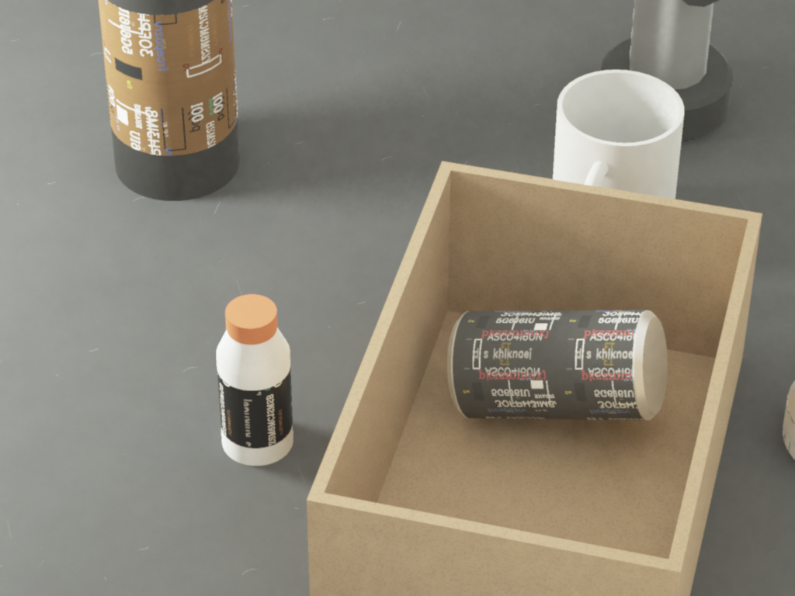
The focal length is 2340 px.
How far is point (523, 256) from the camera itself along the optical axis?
58.22 inches

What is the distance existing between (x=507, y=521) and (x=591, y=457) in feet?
0.248

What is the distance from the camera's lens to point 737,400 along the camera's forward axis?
146.8cm

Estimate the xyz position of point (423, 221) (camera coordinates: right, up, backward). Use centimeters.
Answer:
(1.6, 4.6, -141.1)

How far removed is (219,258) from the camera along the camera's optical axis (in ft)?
5.148

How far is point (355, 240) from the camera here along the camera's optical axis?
158.3cm

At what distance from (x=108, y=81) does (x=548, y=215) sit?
331 mm

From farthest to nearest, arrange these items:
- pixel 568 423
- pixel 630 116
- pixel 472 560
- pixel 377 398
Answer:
pixel 630 116, pixel 568 423, pixel 377 398, pixel 472 560

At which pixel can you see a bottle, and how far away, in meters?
(255, 383), 1.378 meters

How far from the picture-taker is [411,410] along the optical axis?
1456 millimetres

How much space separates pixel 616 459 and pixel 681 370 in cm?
9.1

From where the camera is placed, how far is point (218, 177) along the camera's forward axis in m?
1.617

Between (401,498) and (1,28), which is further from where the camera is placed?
(1,28)

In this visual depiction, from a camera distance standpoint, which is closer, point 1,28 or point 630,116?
point 630,116

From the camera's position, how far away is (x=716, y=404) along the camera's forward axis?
4.241 ft

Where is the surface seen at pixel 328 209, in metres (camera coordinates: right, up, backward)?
(-0.048, 0.061, -1.608)

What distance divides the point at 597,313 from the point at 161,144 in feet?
1.156

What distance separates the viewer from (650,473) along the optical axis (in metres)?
1.416
